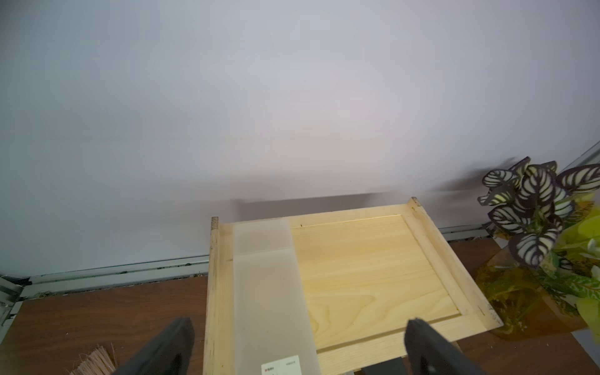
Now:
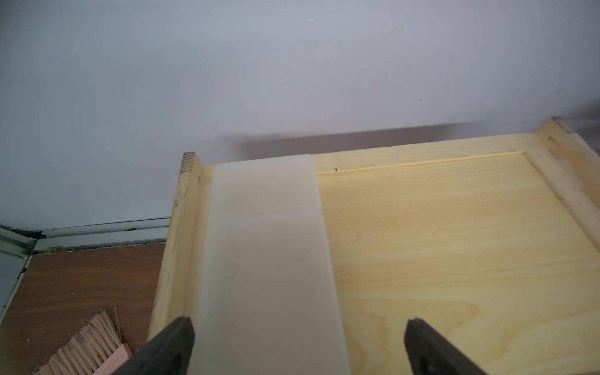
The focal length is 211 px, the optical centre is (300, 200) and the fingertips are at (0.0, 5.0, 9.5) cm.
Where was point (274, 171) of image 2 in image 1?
[269, 228]
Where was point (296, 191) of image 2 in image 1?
[280, 239]
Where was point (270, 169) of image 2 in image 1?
[266, 226]
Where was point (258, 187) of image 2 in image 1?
[260, 237]
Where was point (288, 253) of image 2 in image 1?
[277, 271]
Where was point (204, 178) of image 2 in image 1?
[222, 232]
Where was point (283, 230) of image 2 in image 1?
[274, 259]
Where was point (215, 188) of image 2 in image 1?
[234, 238]
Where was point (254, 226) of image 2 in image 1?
[259, 258]
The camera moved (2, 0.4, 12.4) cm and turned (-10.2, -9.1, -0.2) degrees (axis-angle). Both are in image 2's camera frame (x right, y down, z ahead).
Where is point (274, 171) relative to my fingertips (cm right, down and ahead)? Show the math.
Same point in image 1: (269, 228)
Lens distortion: small
With the camera's turn undone = (269, 228) rotated by (10.2, 9.1, 0.2) degrees = (303, 190)
Parallax in x = 303 - 274 = 29 px
Pixels from centre = 303 - 300 = 3 px
Depth = (focal length · move right - pixels from centre · move ahead) / parallax = (211 · 2 - 3 · 12.4) / 29 = (422 - 37.2) / 29 = 384.8 / 29 = 13.3 cm
Right of the camera = (x - centre x) · depth / focal length = (274 - 300) · 13.3 / 211 = -1.6 cm
Down from the camera = (y - centre y) · depth / focal length = (171 - 200) · 13.3 / 211 = -1.8 cm
From the fingertips = (right, down, depth) - fingertips = (-1.6, -1.8, 13.3) - (0.0, 5.0, 9.5) = (-1.6, -6.8, 3.8) cm
If I closed now, would that point be between the fingertips? no
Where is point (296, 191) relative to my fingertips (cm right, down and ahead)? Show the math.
Same point in image 1: (280, 239)
Lens distortion: small
With the camera's turn undone = (280, 239) rotated by (10.2, 9.1, 0.2) degrees = (314, 201)
Parallax in x = 314 - 296 = 18 px
Pixels from centre = 314 - 300 = 14 px
Depth = (focal length · move right - pixels from centre · move ahead) / parallax = (211 · 2 - 14 · 12.4) / 18 = (422 - 173.6) / 18 = 248.4 / 18 = 13.8 cm
Right of the camera = (x - centre x) · depth / focal length = (296 - 300) · 13.8 / 211 = -0.3 cm
Down from the camera = (y - centre y) · depth / focal length = (191 - 200) · 13.8 / 211 = -0.6 cm
From the fingertips = (right, down, depth) - fingertips = (-0.3, -0.6, 13.8) - (0.0, 5.0, 9.5) = (-0.3, -5.6, 4.3) cm
If I closed now, would that point be between the fingertips? no
